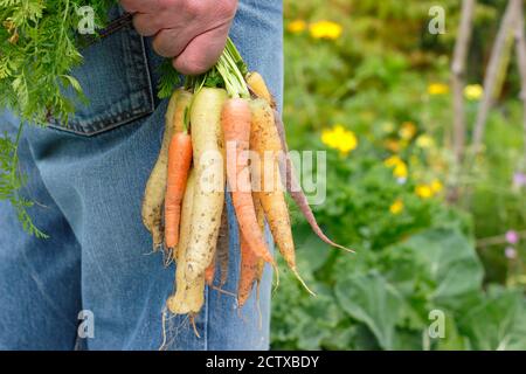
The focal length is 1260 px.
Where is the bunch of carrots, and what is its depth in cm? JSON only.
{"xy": [215, 173], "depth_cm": 113.5}
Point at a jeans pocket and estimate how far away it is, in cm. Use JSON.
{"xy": [111, 84], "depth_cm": 115.9}
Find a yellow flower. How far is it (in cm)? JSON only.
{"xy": [339, 139], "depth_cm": 217.9}
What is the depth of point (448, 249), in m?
1.935
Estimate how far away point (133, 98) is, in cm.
116.5
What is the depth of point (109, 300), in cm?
128.7
